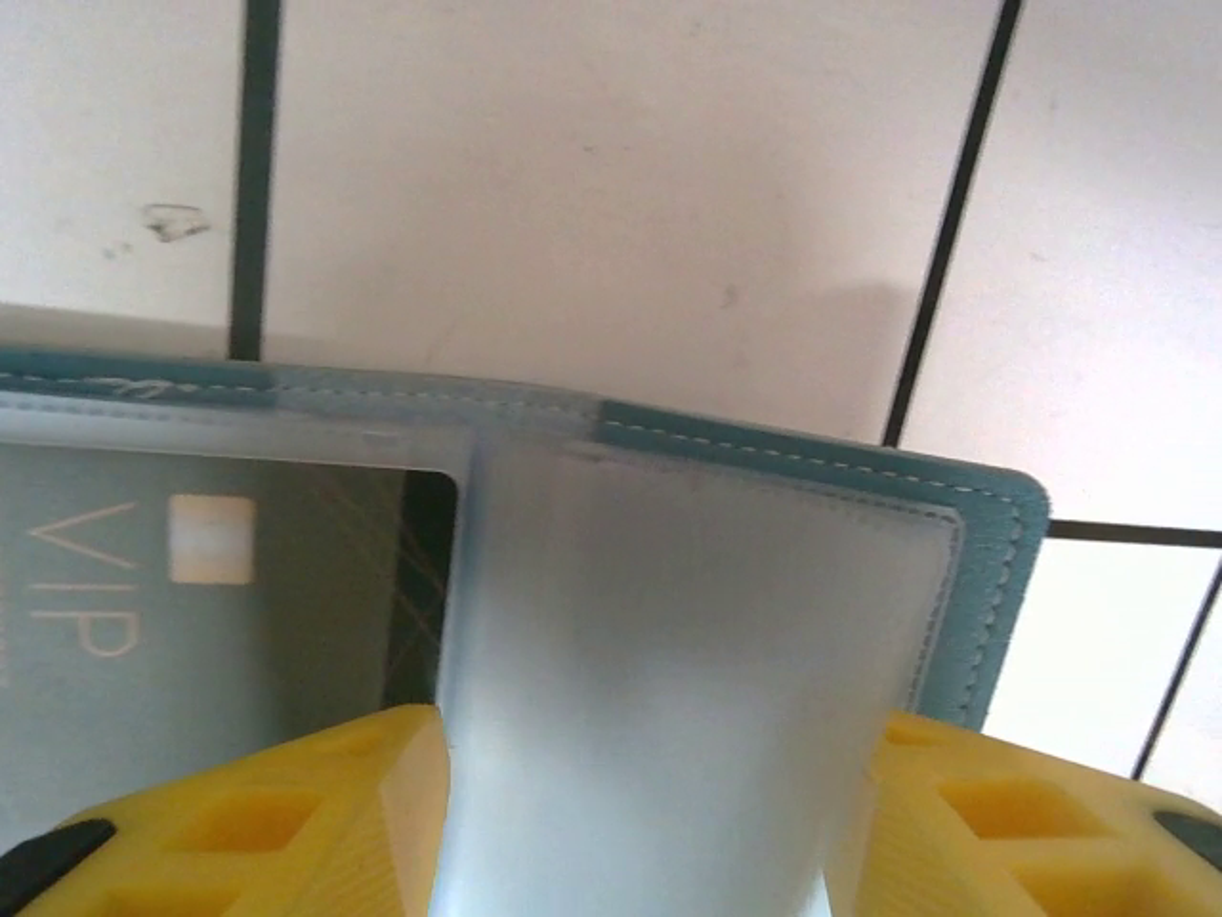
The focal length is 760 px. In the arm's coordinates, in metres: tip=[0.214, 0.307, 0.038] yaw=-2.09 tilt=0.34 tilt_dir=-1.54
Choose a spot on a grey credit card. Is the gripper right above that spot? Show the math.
Grey credit card: at (197, 602)
Spot straight below the gripper: (618, 726)
Error right in the picture ≈ -0.047 m
Error up in the picture ≈ 0.020 m
Picture right, in the arm's axes = (cos(yaw), sin(yaw)) = (cos(-2.09), sin(-2.09)) = (-0.496, -0.868)
Picture up, in the arm's axes = (-sin(yaw), cos(yaw)) = (0.868, -0.496)
Move = error right × picture right + error up × picture up = -0.047 × (-0.496, -0.868) + 0.020 × (0.868, -0.496) = (0.041, 0.031) m
Goal = tip + move = (0.214, 0.307) + (0.041, 0.031) = (0.255, 0.338) m
Distance to move = √(0.041² + 0.031²) = 0.051 m
Lined up (within 0.02 m)? 0.051 ≥ 0.02, so no
